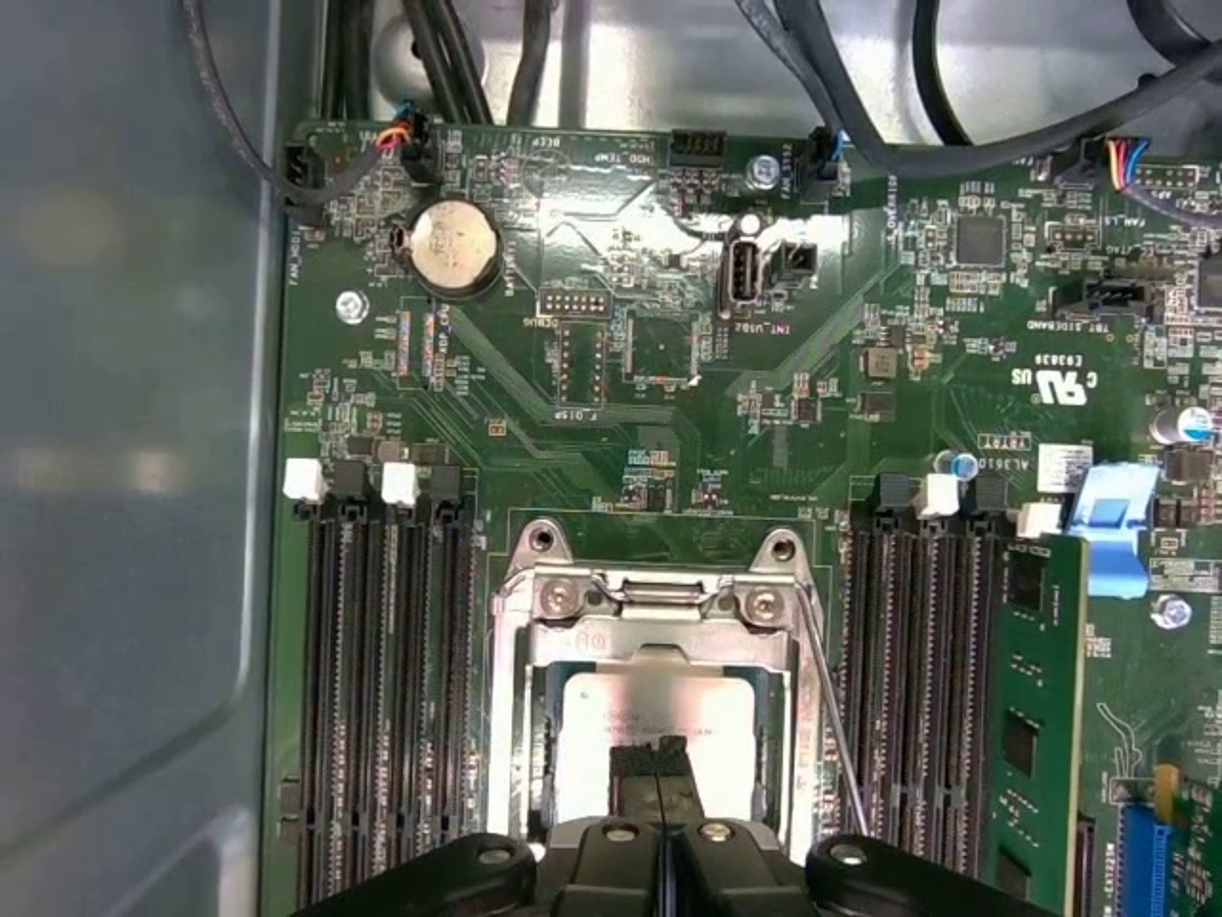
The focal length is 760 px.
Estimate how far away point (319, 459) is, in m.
0.176
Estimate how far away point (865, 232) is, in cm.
17.7
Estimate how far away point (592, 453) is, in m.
0.176
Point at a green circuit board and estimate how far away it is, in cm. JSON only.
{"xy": [596, 392], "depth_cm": 17.7}
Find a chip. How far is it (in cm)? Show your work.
Position in the image: (982, 234)
Edges: (979, 216), (979, 264)
Size in pixels = 264 - 216 = 48 px
Actual size: about 1.1 cm
Distance = focal length * actual size / size in pixels = 760 * 1.1 / 48 = 17.4 cm
